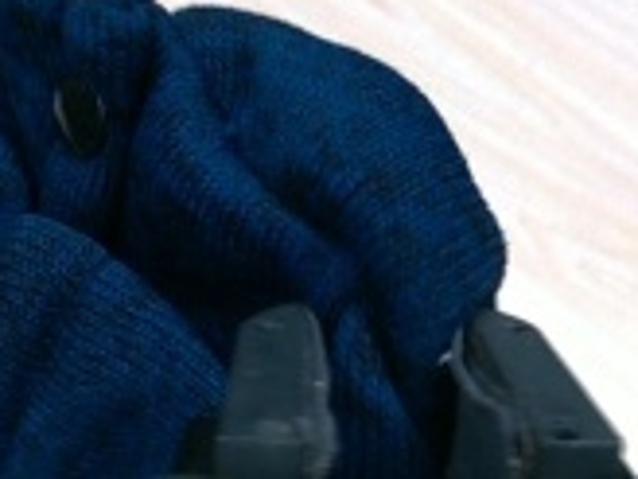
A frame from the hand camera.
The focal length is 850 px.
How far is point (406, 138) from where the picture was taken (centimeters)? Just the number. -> 10.0
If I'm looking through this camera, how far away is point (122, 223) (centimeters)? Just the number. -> 11.4
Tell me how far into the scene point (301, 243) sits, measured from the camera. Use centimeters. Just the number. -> 10.0
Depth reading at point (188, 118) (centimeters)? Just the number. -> 10.3
